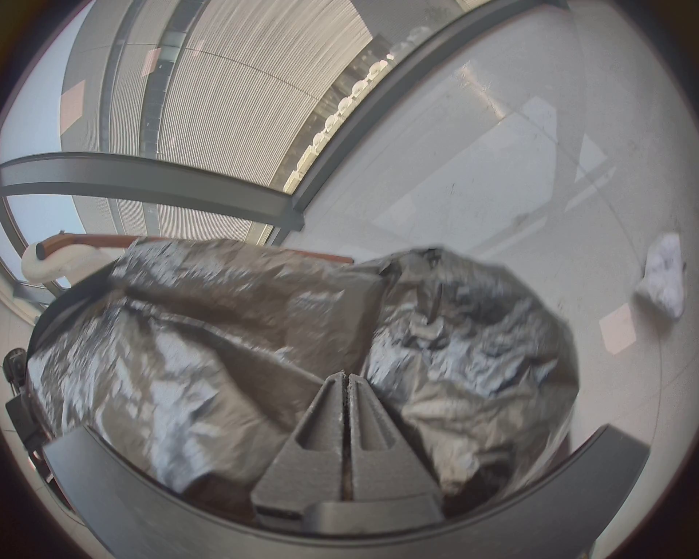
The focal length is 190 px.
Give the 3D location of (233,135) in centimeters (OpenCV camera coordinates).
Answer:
(-41.9, -53.3, 50.7)

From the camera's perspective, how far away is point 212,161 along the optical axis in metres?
0.56

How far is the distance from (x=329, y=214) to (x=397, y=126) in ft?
1.22

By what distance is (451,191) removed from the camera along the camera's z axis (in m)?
0.34

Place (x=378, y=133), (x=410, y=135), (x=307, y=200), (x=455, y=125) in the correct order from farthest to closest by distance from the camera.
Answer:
(x=307, y=200) > (x=378, y=133) > (x=410, y=135) > (x=455, y=125)

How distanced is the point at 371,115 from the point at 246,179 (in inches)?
22.13

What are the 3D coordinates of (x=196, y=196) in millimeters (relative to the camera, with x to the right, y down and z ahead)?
(-550, -306, 523)

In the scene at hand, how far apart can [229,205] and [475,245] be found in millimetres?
779

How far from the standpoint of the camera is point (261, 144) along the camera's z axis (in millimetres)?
576

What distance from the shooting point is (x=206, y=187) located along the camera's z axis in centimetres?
56.3

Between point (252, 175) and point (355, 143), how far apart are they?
1.483 feet

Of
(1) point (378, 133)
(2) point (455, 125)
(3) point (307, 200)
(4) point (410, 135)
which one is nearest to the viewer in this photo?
(2) point (455, 125)

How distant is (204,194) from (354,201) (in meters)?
0.56

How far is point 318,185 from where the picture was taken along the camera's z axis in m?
0.71

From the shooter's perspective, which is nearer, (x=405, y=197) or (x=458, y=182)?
(x=458, y=182)

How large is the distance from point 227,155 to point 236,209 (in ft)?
0.75

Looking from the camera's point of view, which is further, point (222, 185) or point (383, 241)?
point (222, 185)

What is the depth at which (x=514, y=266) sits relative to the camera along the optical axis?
10.07 inches

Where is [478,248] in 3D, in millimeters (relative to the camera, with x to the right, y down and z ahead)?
(240, -63, 305)

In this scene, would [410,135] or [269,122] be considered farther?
[269,122]

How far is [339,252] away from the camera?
2.007ft

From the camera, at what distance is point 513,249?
257 mm

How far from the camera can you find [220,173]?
0.62 m
